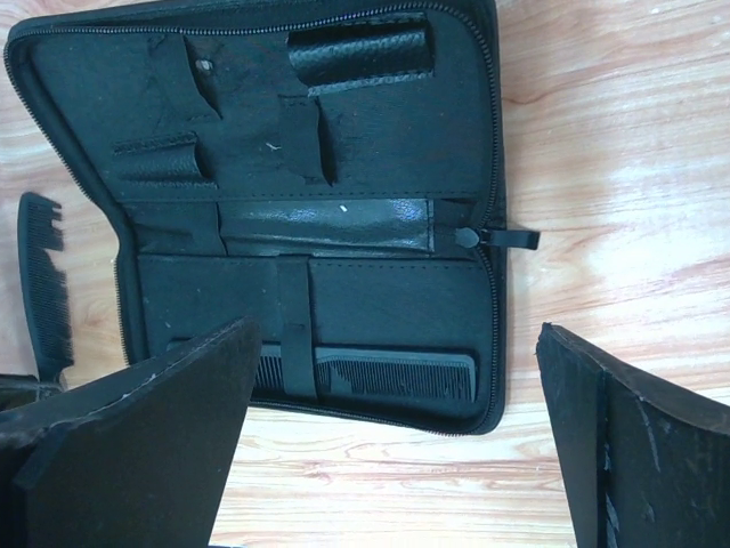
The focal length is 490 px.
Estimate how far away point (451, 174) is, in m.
0.21
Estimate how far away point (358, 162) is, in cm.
22.1
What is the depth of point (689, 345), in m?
0.22
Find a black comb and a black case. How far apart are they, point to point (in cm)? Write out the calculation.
Black comb: pixel (39, 211), depth ≈ 30.2 cm
Black case: pixel (270, 130), depth ≈ 21.8 cm
Difference across the image ≈ 17.2 cm
Depth difference = 30.2 - 21.8 = 8.4 cm
Total distance = sqrt(difference across the image^2 + depth difference^2) = sqrt(17.2^2 + 8.4^2) = 19.1 cm
